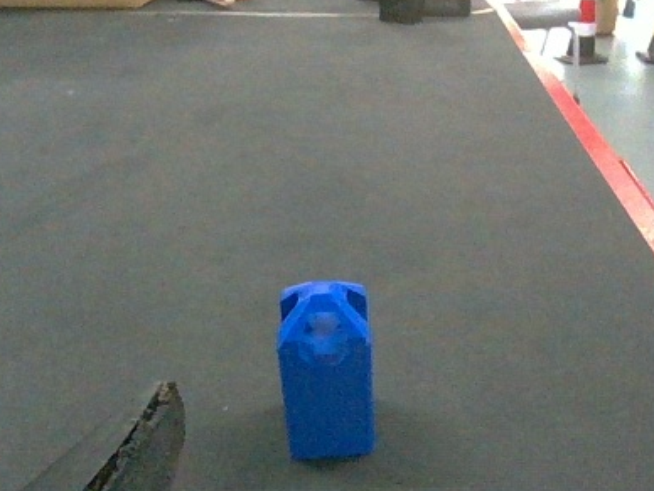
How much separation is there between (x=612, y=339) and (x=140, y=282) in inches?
13.72

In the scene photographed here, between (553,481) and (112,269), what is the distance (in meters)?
0.372

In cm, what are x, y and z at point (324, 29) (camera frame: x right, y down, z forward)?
(-0.3, -39.3, 123.6)

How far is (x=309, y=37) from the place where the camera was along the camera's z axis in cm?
118.8

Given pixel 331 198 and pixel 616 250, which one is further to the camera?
pixel 331 198

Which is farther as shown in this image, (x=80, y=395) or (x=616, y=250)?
(x=616, y=250)

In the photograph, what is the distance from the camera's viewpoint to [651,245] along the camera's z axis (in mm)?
548

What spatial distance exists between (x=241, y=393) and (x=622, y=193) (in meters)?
0.435

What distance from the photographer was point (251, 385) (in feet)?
1.369

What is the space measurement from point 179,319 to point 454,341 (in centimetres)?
19.2

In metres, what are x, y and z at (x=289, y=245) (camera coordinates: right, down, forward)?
(-0.031, 0.000, 0.569)

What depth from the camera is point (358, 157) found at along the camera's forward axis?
739 millimetres

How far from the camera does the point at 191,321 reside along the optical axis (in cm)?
48.1

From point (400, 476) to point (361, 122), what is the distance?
0.559m

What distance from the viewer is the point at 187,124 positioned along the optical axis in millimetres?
843

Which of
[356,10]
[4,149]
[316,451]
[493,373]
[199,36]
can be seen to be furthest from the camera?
[356,10]

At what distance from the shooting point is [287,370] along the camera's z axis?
0.330 meters

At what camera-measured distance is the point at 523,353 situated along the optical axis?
1.414ft

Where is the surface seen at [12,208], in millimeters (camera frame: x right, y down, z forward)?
(-291, -34, 656)

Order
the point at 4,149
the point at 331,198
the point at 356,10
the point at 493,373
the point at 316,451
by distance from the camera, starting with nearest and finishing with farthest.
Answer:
the point at 316,451
the point at 493,373
the point at 331,198
the point at 4,149
the point at 356,10

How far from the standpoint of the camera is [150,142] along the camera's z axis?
0.794 meters

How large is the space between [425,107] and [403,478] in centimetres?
61.7

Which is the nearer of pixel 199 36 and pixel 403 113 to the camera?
pixel 403 113
